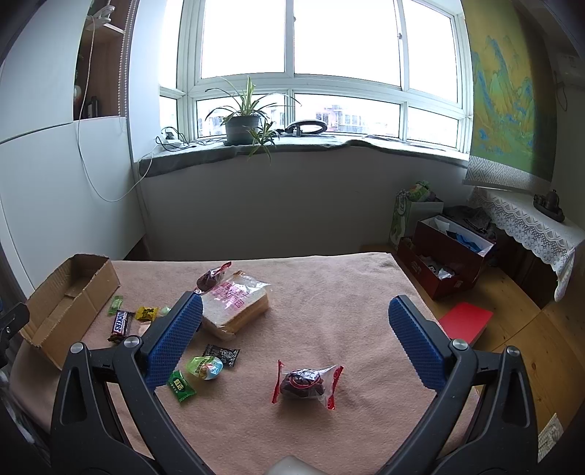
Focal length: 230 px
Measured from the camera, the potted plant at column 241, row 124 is 0.75 m away.
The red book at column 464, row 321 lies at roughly 0.50 m from the camera.
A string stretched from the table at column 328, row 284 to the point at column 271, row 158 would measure 0.54 m.
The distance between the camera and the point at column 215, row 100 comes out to 1.30 m.
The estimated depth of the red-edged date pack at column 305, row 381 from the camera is 0.19 m.
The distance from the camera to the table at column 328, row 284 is 0.38 m.
